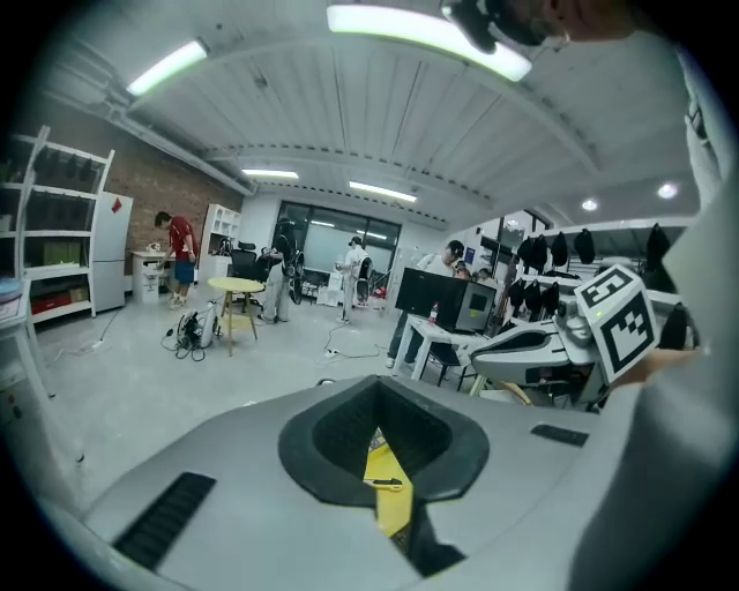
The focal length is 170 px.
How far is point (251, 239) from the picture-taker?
4.101 m

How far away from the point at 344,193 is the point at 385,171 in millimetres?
1935

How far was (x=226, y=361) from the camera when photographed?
1.350 meters

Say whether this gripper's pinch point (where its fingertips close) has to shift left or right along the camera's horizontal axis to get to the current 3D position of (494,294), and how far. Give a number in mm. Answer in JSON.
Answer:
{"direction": "right", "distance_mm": 1146}

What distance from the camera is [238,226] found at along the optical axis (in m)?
3.848

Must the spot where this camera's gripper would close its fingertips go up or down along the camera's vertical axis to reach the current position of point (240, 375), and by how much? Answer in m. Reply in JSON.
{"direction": "down", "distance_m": 0.690}

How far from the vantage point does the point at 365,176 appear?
3.017 meters

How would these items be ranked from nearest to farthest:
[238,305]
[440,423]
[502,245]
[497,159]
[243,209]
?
[440,423] < [497,159] < [238,305] < [243,209] < [502,245]

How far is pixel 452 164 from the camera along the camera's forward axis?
6.779ft

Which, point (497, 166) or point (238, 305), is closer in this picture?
point (497, 166)

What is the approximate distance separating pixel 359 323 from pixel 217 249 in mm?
3884

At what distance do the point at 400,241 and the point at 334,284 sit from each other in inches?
81.42

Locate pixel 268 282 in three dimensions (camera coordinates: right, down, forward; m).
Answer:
(-1.594, -0.173, 2.418)

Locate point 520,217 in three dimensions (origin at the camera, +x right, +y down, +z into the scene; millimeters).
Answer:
(5030, -2614, 4660)

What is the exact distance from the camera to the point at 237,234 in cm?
388.2

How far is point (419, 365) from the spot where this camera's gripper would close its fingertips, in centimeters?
145.2

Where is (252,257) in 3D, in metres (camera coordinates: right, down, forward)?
(-2.193, -0.647, 2.762)

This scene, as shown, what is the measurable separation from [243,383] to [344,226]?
4255 millimetres

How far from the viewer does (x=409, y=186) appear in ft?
10.032

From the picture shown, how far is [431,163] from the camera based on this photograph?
217.7cm

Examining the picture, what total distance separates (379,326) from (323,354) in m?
1.682

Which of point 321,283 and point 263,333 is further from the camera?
point 321,283

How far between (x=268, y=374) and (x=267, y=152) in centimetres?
333.4

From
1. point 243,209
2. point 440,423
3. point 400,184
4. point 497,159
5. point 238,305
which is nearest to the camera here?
point 440,423

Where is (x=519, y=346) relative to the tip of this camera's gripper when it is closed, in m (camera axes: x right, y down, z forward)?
(0.177, 0.015, 0.069)

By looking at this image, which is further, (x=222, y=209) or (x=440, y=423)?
(x=222, y=209)

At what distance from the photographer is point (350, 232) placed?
180.15 inches
